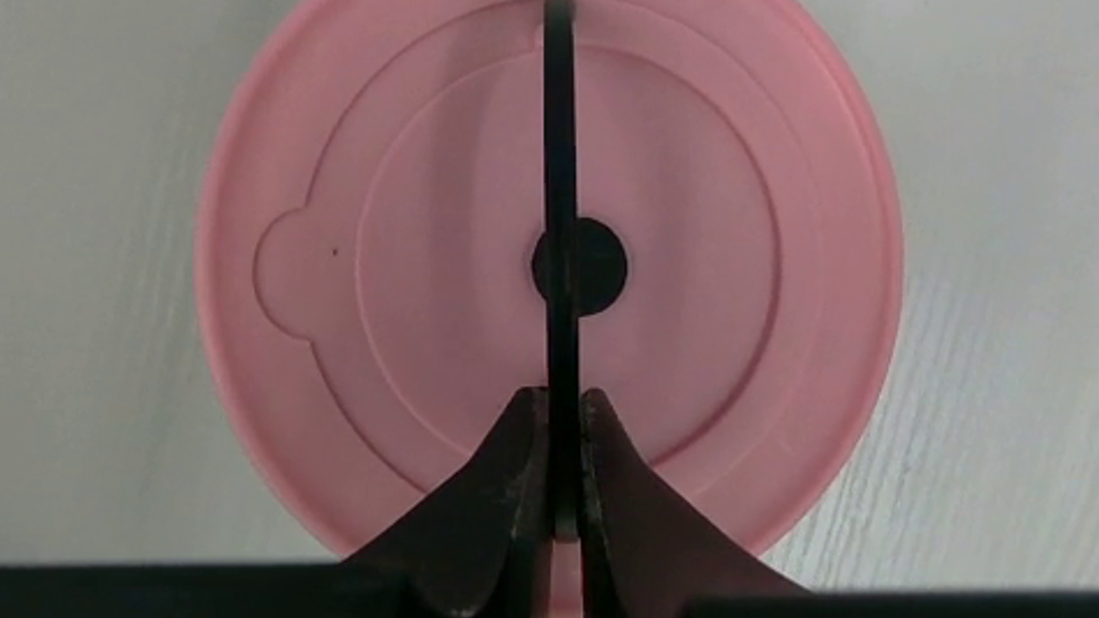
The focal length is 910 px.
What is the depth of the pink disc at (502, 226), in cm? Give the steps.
True size ≈ 12.1 cm
Edge pixels: (197, 226), (898, 226)
Size in pixels = 898 − 197 = 701 px
Depth = focal length × true size / size in pixels = 910 × 12.1 / 701 = 15.7 cm
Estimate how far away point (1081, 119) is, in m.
0.232
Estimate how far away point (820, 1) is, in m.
0.226
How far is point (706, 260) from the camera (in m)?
0.160
